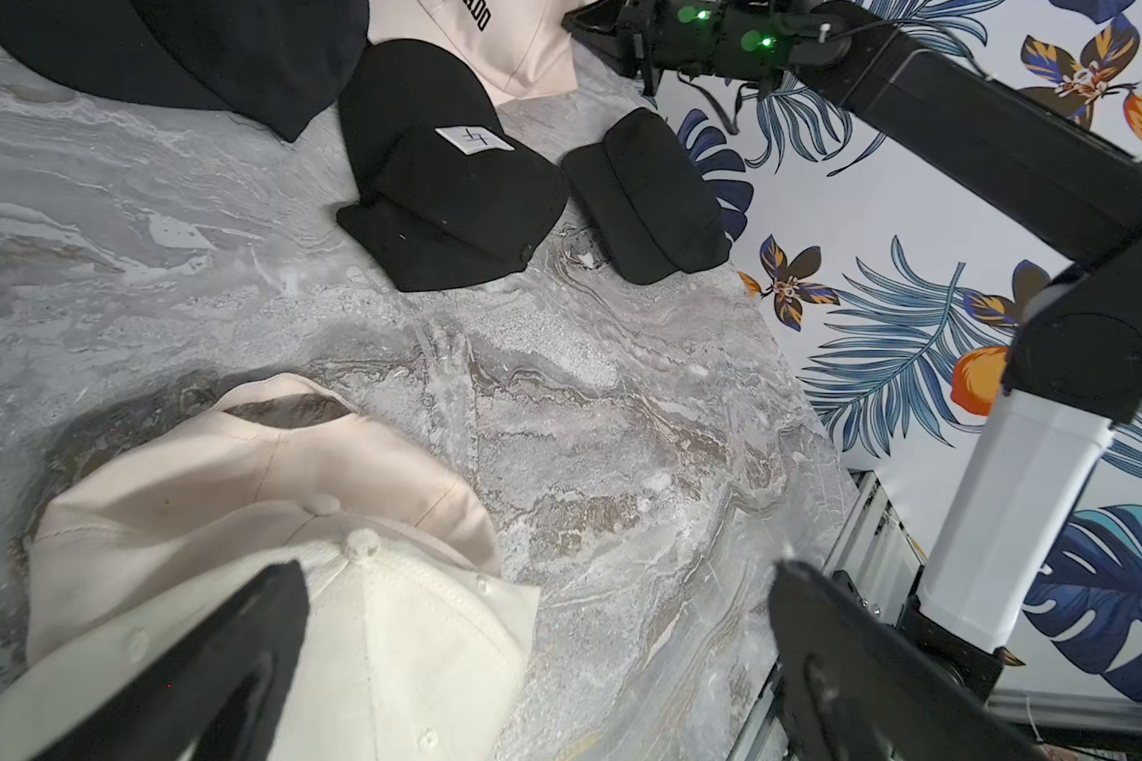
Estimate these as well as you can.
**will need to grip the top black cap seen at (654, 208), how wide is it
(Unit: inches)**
For the top black cap seen at (654, 208), the width is 5.2 inches.

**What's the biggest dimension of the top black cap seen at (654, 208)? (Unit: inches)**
Along its longest axis, the top black cap seen at (654, 208) measures 7.4 inches.

